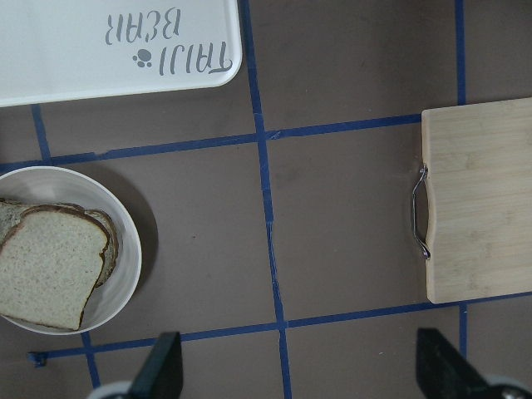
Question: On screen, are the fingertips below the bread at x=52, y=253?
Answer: yes

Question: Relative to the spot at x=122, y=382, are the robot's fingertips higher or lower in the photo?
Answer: higher

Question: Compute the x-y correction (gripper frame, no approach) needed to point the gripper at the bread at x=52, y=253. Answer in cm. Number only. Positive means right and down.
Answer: [-24.4, 2.8]

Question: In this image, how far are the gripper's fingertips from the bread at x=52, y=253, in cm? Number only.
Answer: 35.3

